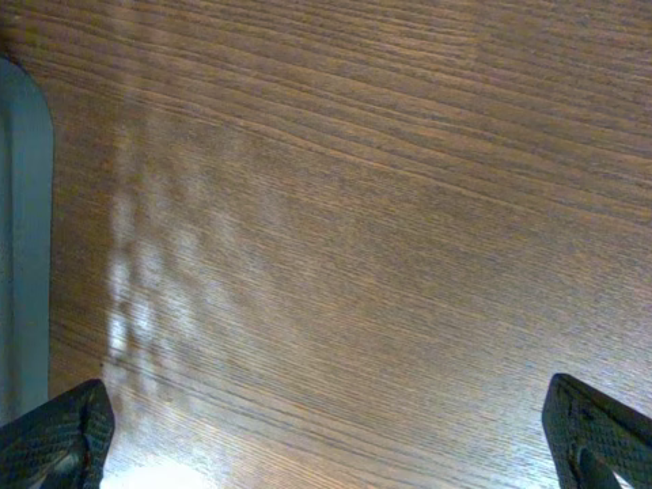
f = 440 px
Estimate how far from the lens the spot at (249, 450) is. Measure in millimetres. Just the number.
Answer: 264
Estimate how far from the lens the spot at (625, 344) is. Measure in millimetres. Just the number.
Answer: 185
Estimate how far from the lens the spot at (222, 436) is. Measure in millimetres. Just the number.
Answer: 267
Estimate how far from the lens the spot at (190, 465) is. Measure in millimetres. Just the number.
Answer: 282
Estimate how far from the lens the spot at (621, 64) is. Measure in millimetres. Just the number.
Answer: 161
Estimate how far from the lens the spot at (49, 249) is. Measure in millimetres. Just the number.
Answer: 269
